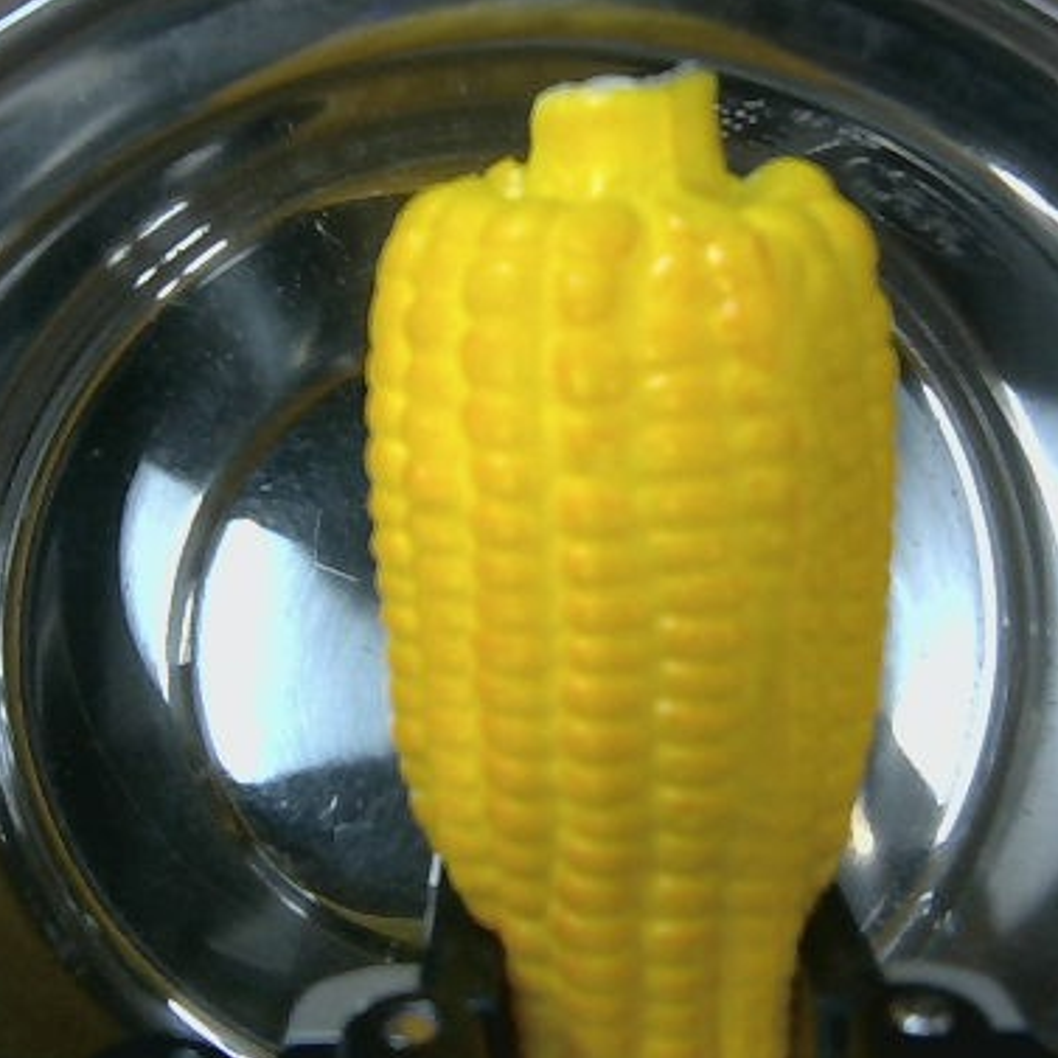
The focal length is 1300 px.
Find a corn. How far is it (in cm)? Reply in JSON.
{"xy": [632, 340], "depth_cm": 12.2}
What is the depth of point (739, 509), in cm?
12.5
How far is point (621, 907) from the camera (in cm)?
13.5
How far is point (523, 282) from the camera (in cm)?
12.4
